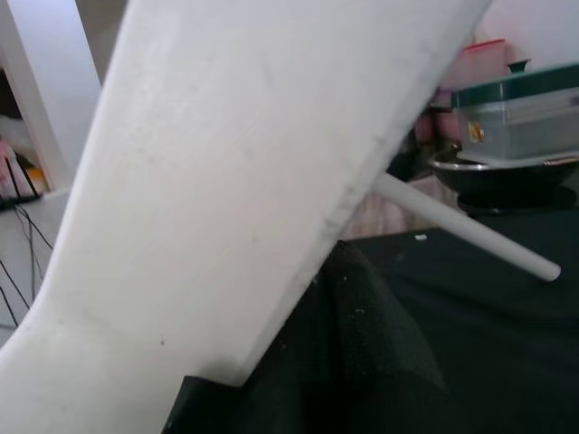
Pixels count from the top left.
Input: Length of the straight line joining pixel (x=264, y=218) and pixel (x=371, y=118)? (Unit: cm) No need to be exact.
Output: 3 cm.
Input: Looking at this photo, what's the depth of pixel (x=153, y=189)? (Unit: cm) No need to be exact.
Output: 7 cm.
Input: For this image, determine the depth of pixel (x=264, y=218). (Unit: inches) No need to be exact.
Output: 3 in.
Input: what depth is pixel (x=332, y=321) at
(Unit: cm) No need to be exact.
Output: 7 cm.
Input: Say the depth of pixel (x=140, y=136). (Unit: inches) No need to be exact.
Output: 3 in.
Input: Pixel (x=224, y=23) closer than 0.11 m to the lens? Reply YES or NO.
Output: YES.
